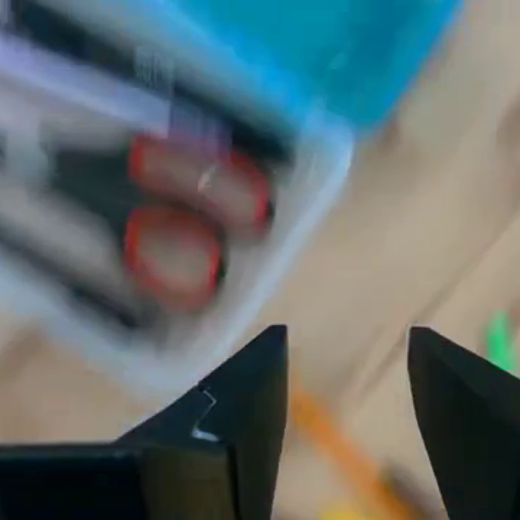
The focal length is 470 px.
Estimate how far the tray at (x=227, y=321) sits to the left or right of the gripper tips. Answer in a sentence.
The lateral move that lines the hand up with the tray at (x=227, y=321) is 0.047 m to the left.
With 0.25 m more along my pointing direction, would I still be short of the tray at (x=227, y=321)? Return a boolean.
false
